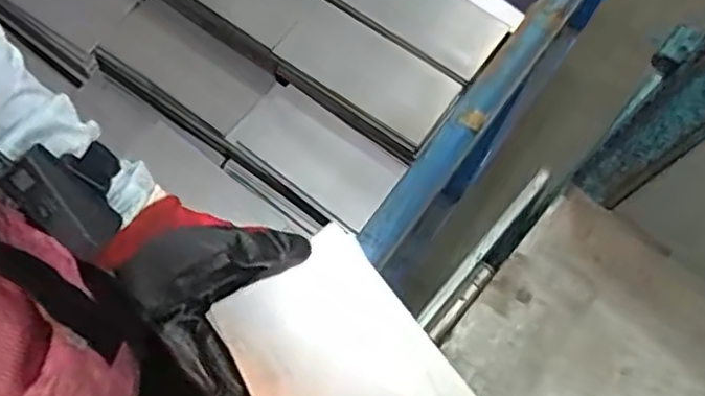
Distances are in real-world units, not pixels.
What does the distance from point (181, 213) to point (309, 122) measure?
55.4cm

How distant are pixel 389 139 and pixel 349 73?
117 millimetres

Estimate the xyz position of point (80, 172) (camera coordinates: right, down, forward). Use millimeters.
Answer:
(-167, -16, 416)

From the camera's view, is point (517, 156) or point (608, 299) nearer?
point (608, 299)

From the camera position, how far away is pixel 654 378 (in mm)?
526

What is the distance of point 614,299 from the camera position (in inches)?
21.38

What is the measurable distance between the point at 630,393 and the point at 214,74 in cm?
78.0

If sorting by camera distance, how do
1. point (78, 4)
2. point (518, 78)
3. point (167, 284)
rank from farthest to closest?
point (78, 4), point (518, 78), point (167, 284)

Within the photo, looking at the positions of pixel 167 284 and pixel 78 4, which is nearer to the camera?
pixel 167 284

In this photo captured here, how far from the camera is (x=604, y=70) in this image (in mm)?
1484

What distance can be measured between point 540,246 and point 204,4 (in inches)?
28.37

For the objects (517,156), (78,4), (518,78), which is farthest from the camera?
(517,156)

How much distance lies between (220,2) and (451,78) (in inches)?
15.08

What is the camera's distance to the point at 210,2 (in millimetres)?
1054

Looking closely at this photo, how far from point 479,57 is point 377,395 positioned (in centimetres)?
62.7

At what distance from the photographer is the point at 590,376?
526 millimetres

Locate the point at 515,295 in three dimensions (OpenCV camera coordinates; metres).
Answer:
(0.130, 0.077, 0.541)

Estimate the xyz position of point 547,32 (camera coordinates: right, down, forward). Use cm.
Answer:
(21.4, -18.2, 73.4)

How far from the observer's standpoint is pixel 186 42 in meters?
1.08

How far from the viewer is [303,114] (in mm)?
1009

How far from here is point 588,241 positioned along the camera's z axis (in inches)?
21.91

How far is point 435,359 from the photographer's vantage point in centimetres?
51.0

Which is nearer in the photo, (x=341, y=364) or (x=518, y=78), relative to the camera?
(x=341, y=364)
